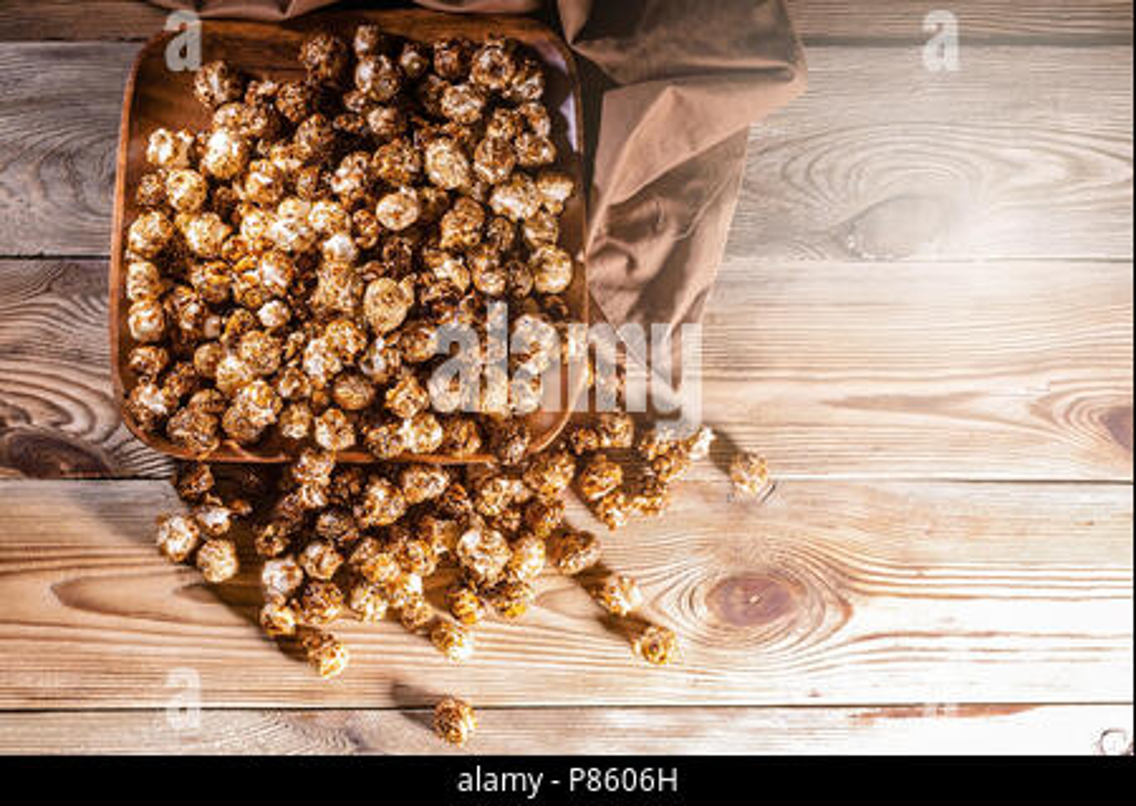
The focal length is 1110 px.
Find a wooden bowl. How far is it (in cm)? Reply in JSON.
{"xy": [278, 61], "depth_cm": 60.4}
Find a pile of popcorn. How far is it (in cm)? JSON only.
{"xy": [352, 349], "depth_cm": 57.2}
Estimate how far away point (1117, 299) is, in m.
0.667
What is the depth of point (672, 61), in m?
0.596
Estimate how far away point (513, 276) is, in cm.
57.9
